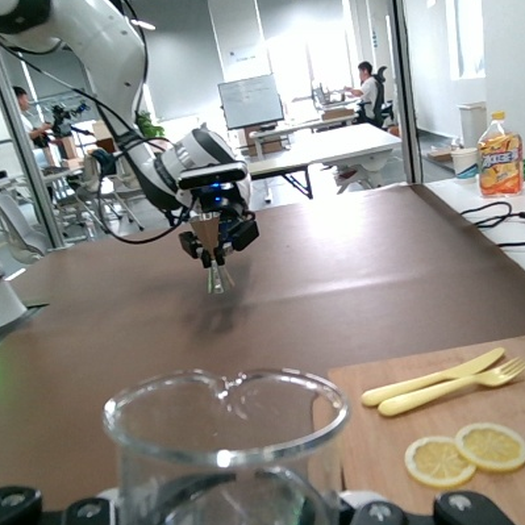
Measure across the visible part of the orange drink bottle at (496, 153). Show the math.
Real size ≈ 9.6 cm
Endpoints: (479, 153), (521, 153)
Size in pixels = 521 − 479 = 42 px
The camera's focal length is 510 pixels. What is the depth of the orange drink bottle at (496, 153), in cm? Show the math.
Depth = focal length × real size ÷ size in pixels = 510 × 9.6 ÷ 42 = 116.6 cm
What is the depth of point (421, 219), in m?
1.170
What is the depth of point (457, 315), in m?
0.700
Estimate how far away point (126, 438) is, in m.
0.110
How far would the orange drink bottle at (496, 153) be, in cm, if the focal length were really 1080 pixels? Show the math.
Depth = focal length × real size ÷ size in pixels = 1080 × 9.6 ÷ 42 = 246.9 cm
